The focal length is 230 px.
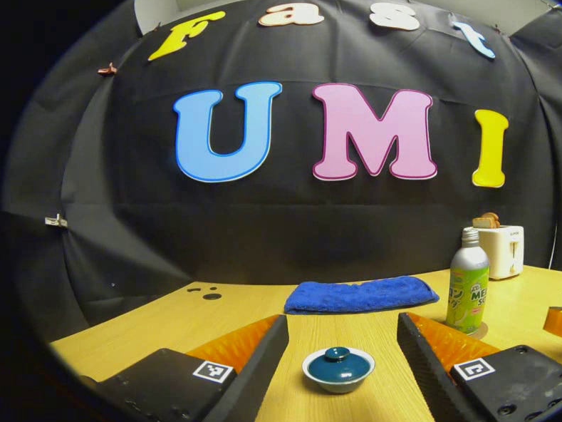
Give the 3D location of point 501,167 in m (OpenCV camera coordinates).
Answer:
(0.743, -0.184, 0.514)

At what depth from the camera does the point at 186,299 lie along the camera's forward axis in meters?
0.589

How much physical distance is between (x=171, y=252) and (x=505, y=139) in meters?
1.262

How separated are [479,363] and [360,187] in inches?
23.68

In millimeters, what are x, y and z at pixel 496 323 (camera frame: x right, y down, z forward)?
(354, 235, 219)

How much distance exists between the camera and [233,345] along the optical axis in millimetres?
105

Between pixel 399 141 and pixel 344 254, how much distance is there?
1.357 feet

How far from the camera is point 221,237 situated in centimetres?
67.8

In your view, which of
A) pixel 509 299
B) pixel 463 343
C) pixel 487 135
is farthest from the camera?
pixel 487 135

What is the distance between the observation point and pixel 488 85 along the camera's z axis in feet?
1.622

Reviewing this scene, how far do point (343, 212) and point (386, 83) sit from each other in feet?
1.594

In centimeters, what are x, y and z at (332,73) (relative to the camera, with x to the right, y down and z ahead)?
(12.1, -47.7, 57.5)

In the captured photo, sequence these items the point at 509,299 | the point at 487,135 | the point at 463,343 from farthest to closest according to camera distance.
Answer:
1. the point at 487,135
2. the point at 509,299
3. the point at 463,343

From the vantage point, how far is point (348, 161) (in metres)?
0.599

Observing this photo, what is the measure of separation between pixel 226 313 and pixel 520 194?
106.3 cm

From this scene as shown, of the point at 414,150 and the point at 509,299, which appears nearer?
the point at 509,299

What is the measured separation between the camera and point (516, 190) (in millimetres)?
503

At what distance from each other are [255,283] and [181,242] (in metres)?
0.277

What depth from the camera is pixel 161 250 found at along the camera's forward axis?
69.0 centimetres

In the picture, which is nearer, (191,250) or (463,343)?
(463,343)

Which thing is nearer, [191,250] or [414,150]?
[414,150]

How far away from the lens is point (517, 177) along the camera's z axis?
0.497m

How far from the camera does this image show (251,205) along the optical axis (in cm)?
64.9
